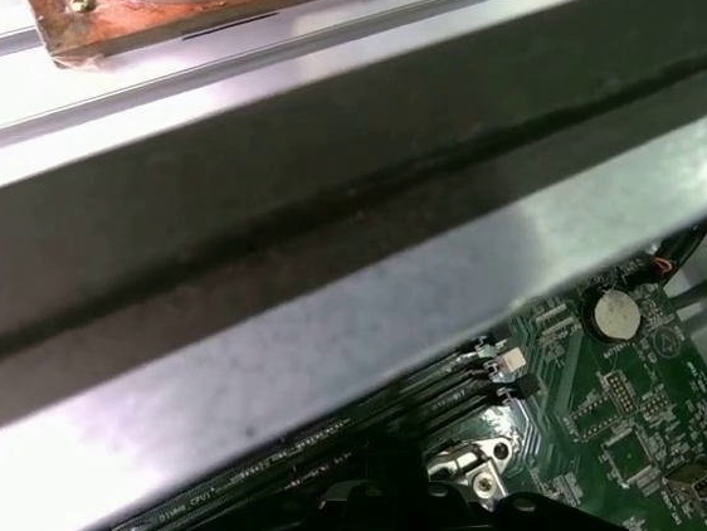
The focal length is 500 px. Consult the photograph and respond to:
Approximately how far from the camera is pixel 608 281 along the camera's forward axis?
0.199 metres

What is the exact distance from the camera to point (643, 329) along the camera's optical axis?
0.646 feet

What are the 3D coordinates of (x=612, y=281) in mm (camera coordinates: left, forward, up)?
(-105, 199, -6)

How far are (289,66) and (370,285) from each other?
0.208 meters

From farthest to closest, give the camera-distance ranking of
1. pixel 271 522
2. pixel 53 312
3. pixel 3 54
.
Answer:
pixel 3 54 → pixel 271 522 → pixel 53 312

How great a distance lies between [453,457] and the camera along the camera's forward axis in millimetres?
171

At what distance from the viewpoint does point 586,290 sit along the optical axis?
0.645 feet

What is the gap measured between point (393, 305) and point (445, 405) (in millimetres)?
157

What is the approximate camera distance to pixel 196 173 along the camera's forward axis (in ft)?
0.091

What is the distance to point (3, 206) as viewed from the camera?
1.03 inches

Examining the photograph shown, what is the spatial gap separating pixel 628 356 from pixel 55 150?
23.9 centimetres

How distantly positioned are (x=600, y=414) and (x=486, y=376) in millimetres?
50

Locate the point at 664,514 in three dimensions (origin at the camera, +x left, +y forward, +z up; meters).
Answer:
(-0.116, 0.182, -0.092)

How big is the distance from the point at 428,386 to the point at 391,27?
0.526ft

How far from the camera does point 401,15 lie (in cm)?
22.9

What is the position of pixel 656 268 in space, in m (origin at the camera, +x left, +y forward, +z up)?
(-0.116, 0.188, -0.001)

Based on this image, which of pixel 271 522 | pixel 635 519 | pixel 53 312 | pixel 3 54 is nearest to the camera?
pixel 53 312

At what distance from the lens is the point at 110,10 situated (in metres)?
0.204

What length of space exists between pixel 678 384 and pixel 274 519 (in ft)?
0.568

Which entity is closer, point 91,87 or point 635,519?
point 635,519

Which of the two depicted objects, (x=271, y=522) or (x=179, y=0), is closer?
(x=271, y=522)

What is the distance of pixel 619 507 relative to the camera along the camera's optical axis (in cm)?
18.0

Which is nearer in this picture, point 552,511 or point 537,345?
point 552,511
